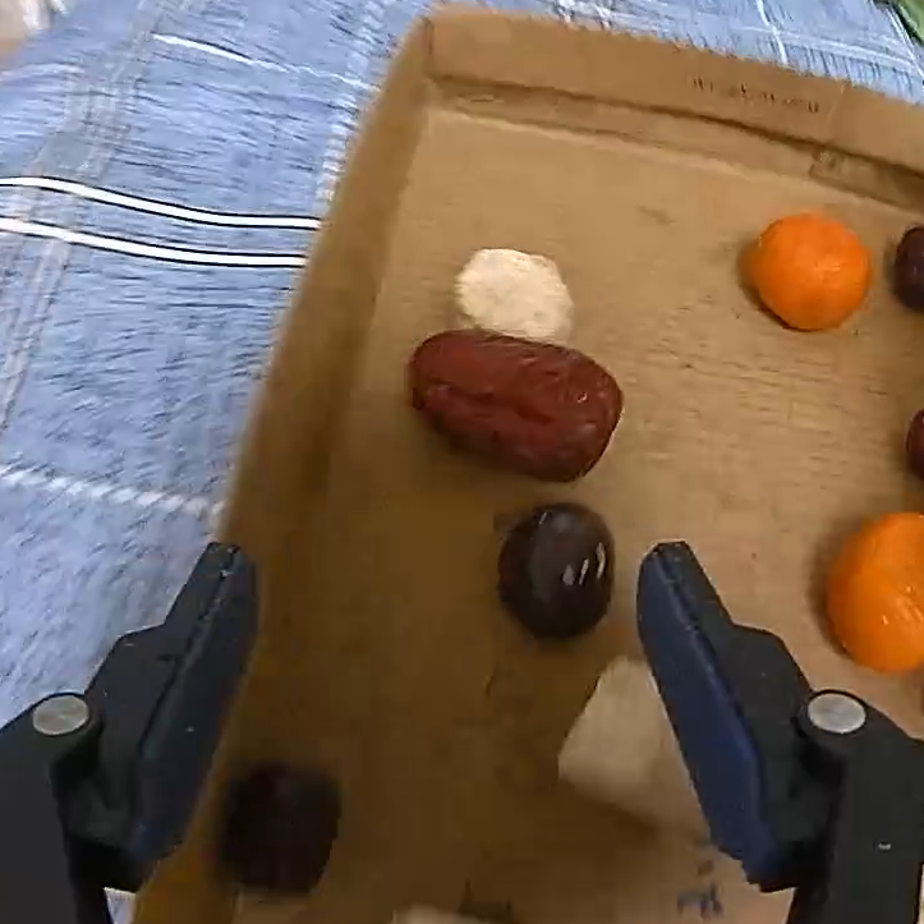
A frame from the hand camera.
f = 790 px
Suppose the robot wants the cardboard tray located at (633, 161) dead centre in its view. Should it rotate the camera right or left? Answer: right
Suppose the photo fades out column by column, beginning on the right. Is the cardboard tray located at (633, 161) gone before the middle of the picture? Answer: yes
